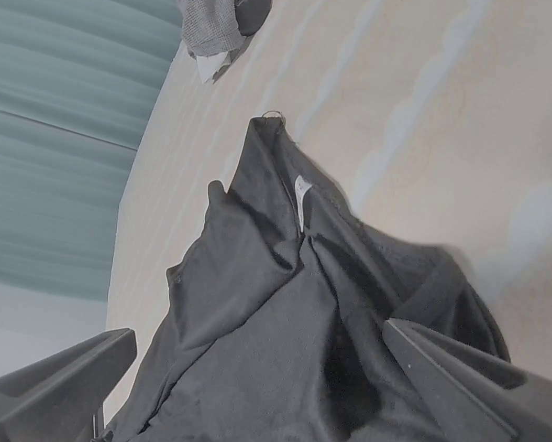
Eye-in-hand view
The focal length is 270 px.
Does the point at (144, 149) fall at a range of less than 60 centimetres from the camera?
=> No
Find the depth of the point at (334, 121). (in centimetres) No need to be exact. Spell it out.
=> Sixteen centimetres
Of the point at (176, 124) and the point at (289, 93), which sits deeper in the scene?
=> The point at (176, 124)
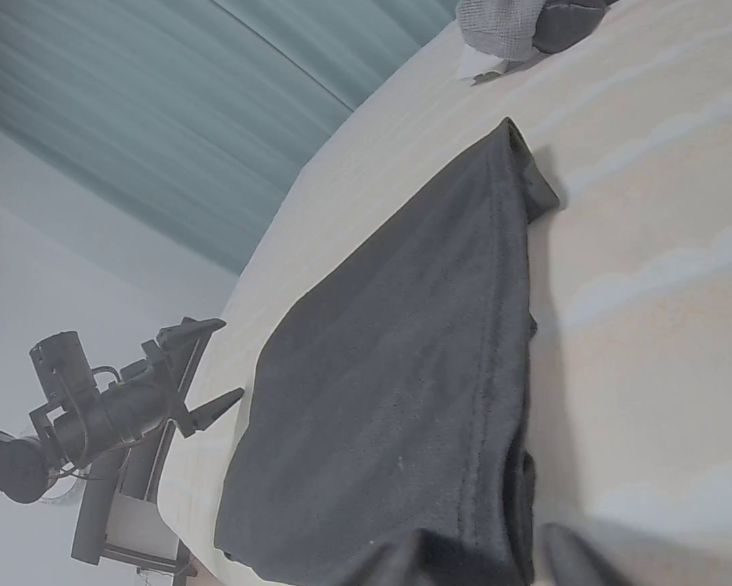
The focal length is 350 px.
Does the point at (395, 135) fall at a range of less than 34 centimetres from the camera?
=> No
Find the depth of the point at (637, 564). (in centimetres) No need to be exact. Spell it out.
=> Five centimetres
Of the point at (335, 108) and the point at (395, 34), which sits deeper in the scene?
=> The point at (335, 108)
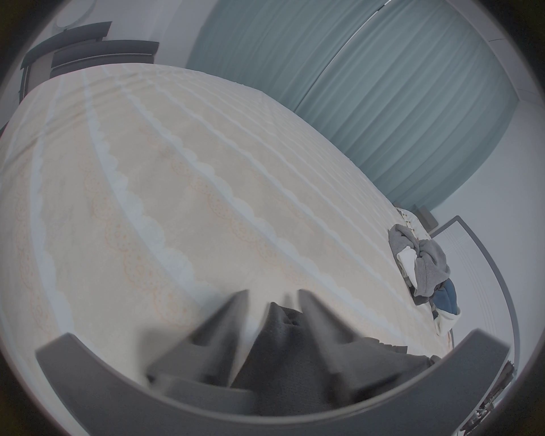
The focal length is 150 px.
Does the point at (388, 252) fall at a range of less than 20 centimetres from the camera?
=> No
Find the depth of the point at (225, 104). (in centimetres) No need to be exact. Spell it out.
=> Thirty centimetres
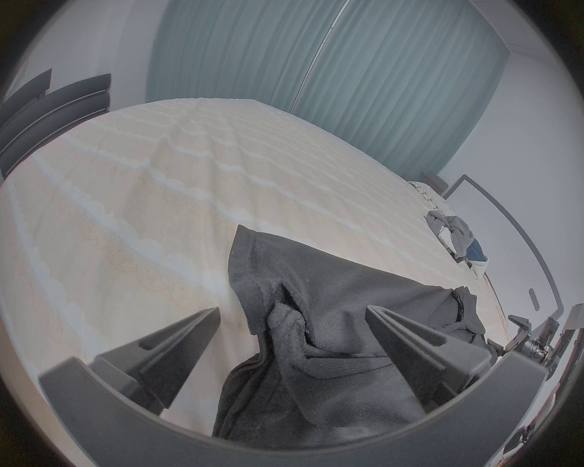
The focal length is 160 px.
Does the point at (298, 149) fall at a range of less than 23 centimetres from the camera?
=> No
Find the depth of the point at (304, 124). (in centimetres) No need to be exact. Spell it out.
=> Seventy-seven centimetres
